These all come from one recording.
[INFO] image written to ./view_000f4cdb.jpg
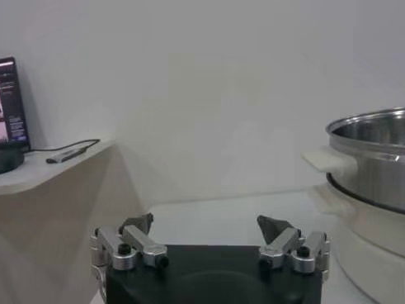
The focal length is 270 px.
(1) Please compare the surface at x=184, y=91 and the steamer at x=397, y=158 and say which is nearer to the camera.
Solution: the steamer at x=397, y=158
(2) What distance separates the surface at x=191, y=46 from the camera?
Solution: around 26.9 inches
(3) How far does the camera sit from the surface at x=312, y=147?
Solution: around 27.8 inches
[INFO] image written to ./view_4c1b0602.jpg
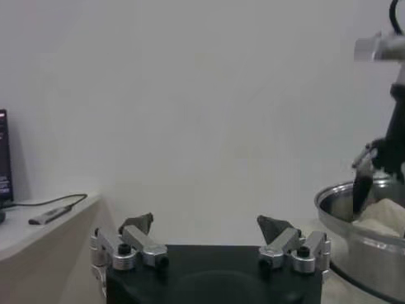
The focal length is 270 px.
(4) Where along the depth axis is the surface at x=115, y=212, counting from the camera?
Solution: around 29.2 inches
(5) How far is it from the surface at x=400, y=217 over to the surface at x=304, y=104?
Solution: around 13.7 inches
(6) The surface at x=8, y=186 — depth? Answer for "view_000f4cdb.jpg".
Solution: around 16.9 inches
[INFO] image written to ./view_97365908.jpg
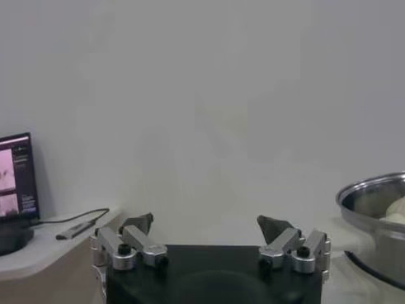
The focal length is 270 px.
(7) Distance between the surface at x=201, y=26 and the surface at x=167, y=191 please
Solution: around 17.7 inches
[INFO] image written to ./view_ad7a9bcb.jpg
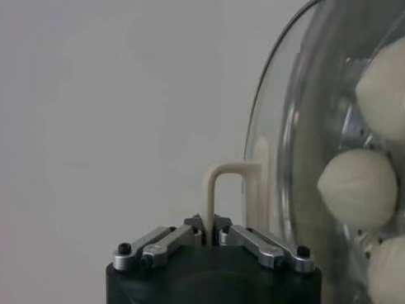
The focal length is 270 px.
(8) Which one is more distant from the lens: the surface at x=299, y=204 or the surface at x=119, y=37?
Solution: the surface at x=119, y=37
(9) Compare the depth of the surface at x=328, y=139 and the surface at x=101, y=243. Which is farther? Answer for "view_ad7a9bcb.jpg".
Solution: the surface at x=101, y=243
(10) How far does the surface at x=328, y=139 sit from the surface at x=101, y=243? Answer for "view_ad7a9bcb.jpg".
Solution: around 16.6 inches
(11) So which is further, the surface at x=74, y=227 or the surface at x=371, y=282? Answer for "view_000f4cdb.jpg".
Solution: the surface at x=74, y=227
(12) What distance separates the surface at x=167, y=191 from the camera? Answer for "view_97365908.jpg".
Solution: around 29.1 inches
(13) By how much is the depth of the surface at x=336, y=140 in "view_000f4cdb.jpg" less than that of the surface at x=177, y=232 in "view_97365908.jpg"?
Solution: 15.3 inches
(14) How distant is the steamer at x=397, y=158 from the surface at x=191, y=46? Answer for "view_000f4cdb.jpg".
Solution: around 21.2 inches
